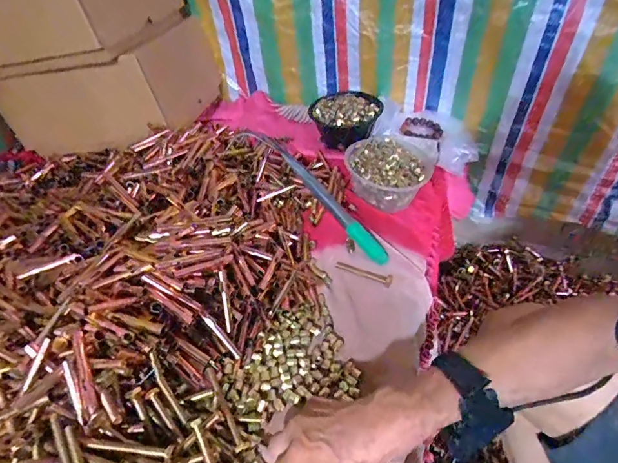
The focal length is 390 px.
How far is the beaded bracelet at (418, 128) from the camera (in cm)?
89.2
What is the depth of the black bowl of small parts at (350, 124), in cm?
89.6
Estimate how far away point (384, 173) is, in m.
0.72
